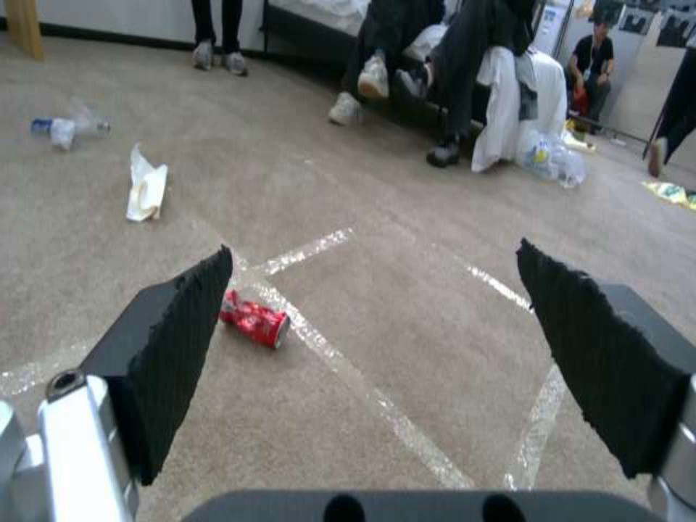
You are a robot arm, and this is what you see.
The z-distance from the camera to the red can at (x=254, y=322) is 0.66 meters.
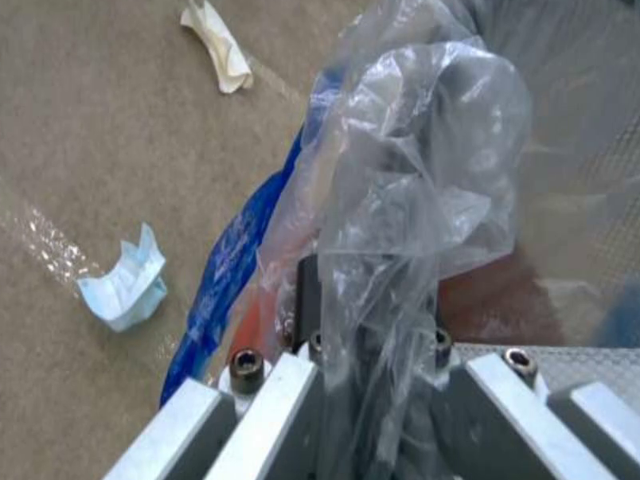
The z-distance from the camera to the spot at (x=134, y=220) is 0.56 meters.
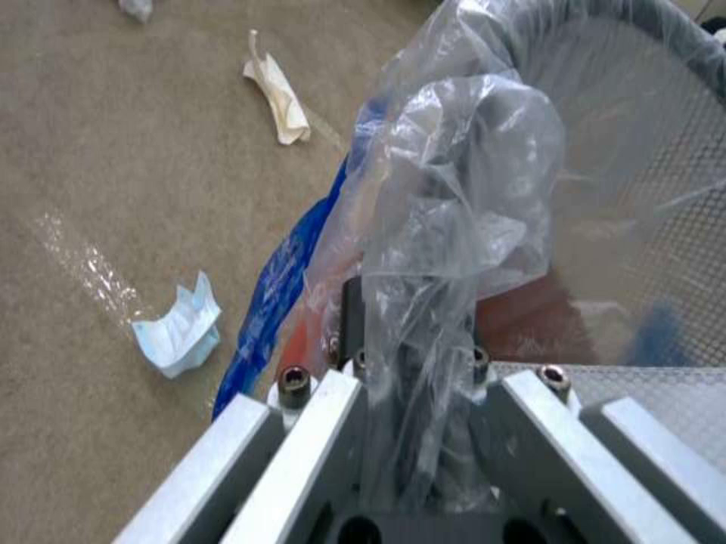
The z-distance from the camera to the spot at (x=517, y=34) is 0.11 meters.
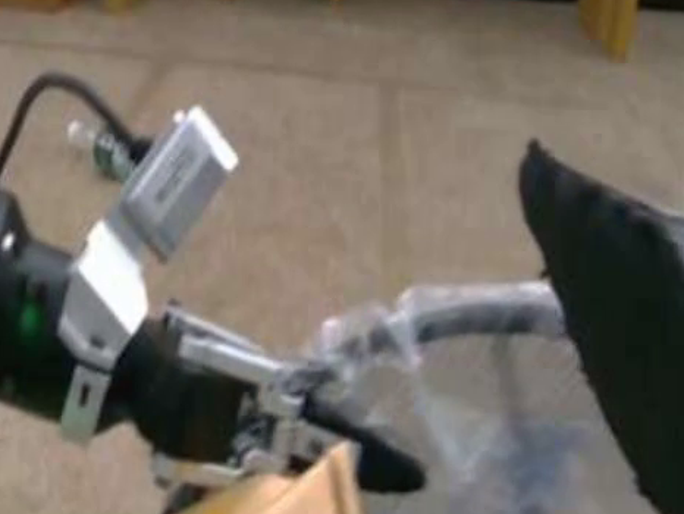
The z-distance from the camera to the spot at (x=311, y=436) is 0.28 meters.
